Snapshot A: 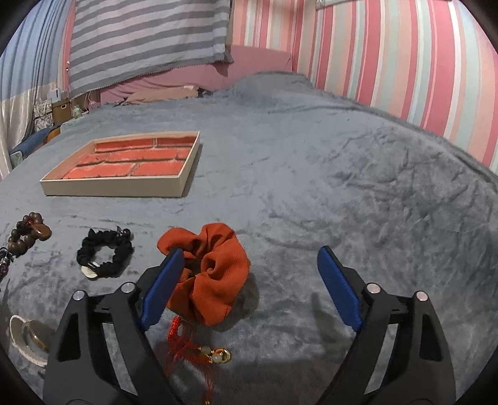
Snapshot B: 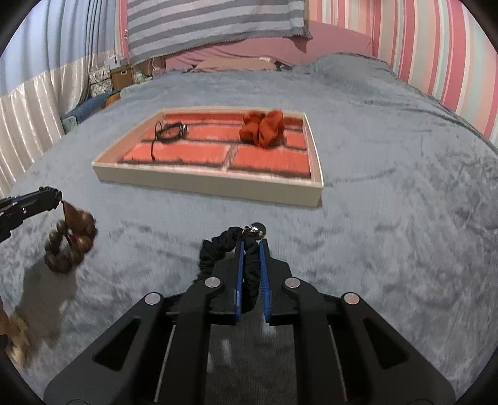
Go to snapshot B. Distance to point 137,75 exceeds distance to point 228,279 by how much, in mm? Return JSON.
{"answer_mm": 1455}
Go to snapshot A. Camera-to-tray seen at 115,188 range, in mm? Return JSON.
{"answer_mm": 250}
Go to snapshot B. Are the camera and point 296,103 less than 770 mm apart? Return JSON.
{"answer": true}
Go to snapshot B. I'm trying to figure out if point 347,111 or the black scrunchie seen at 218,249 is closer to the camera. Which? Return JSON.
{"answer": "black scrunchie seen at 218,249"}
